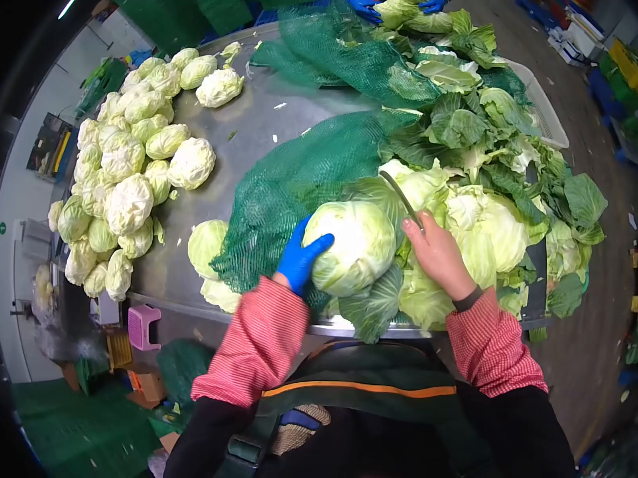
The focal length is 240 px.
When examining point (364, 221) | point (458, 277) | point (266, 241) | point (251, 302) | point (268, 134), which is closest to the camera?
point (458, 277)

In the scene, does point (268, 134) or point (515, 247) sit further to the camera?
point (268, 134)

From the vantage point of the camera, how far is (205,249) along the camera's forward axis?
0.509m

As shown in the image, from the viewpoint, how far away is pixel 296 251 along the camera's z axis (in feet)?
1.244

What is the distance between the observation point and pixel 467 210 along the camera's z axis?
38.1 cm

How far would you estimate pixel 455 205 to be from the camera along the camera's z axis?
385mm

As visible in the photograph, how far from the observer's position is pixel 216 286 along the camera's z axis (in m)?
0.569

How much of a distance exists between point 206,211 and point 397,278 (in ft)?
1.694

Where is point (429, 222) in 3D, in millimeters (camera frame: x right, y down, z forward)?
(168, -27, 347)

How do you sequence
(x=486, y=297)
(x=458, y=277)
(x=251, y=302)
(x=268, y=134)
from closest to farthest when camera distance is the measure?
1. (x=486, y=297)
2. (x=458, y=277)
3. (x=251, y=302)
4. (x=268, y=134)

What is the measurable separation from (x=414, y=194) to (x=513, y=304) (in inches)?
12.91

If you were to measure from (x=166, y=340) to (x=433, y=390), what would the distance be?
2034 millimetres

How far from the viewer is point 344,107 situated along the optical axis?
58.5cm

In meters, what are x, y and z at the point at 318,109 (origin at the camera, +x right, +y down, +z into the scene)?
(-0.008, -0.346, 0.590)

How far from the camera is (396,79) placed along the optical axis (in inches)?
19.45

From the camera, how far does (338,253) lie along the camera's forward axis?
370 millimetres

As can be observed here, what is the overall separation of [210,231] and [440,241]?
1.512 ft

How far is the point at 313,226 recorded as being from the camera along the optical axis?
0.393 m

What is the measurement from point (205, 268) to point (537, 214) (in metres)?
0.699

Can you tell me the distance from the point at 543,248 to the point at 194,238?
856 millimetres

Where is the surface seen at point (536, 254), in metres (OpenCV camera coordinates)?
(0.521, 0.033, 0.416)

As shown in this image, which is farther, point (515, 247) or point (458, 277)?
point (515, 247)

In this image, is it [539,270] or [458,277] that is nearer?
[458,277]
